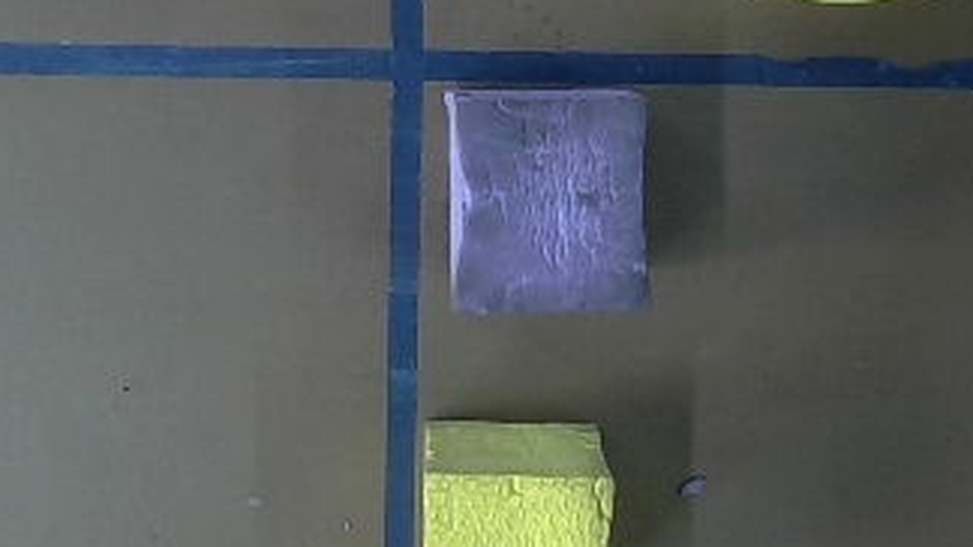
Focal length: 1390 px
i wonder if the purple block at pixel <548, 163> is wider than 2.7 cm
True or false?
True.
